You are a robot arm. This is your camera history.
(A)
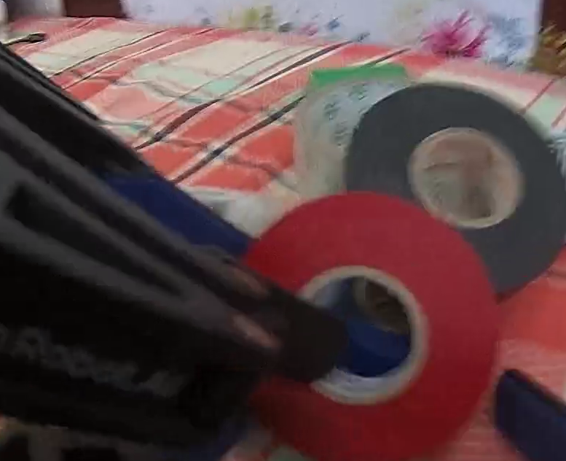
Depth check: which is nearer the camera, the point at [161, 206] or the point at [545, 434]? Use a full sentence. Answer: Between the point at [161, 206] and the point at [545, 434], the one more in the foreground is the point at [545, 434].
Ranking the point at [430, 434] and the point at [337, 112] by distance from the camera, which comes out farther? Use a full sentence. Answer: When the point at [430, 434] and the point at [337, 112] are compared by camera distance, the farther is the point at [337, 112].
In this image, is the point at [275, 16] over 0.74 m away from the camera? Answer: No
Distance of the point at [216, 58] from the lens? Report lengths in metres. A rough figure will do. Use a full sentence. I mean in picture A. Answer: The point at [216, 58] is at a depth of 0.40 m.
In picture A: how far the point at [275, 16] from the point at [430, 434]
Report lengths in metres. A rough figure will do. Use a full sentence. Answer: In the real scene, the point at [275, 16] and the point at [430, 434] are separated by 0.45 m, point to point.
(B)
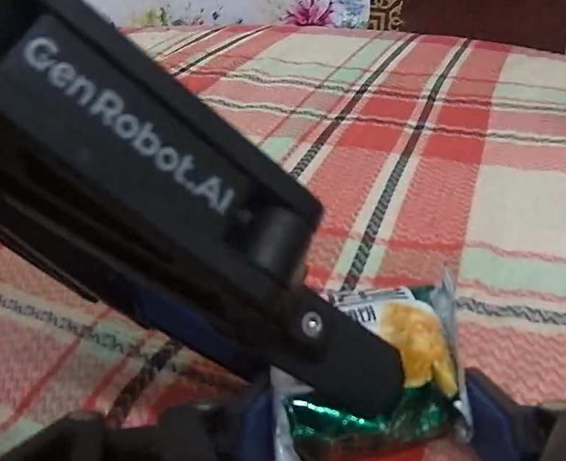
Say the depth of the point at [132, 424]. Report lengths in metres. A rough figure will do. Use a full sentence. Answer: The point at [132, 424] appears at a camera distance of 0.15 m.
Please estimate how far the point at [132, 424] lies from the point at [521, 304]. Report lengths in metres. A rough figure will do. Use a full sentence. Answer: The distance separating the point at [132, 424] and the point at [521, 304] is roughly 0.14 m.
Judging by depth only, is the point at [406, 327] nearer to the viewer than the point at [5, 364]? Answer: Yes
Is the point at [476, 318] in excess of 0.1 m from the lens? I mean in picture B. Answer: Yes
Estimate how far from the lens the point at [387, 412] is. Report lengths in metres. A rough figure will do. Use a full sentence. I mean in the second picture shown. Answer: The depth of the point at [387, 412] is 0.12 m.
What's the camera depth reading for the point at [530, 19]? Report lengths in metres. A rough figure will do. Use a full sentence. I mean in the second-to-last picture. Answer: Looking through the camera, the point at [530, 19] is about 0.35 m away.
